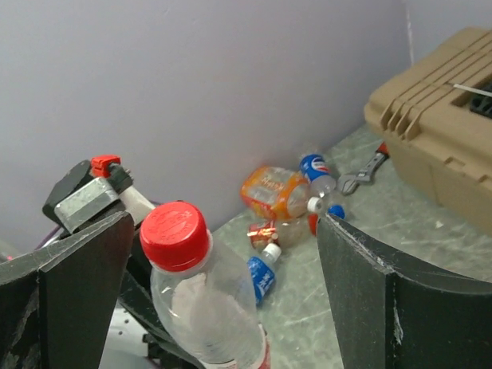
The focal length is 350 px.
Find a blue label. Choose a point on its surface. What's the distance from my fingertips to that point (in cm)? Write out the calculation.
Where the fingertips would meet: pixel (224, 219), depth ~ 14.9 cm
Blue label: pixel (312, 165), depth ~ 74.7 cm
Ahead = object depth - fingertip depth = 74.7 - 14.9 = 59.8 cm
Right of the fingertips ~ 16.7 cm
Down from the fingertips ~ -4.2 cm
Straight-line distance = sqrt(ahead**2 + right**2 + down**2) = sqrt(59.8**2 + 16.7**2 + (-4.2)**2) = 62.2 cm
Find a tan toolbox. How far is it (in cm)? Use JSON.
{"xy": [486, 167], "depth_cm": 40.7}
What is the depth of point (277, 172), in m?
0.774
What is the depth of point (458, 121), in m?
0.439
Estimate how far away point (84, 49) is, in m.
0.601
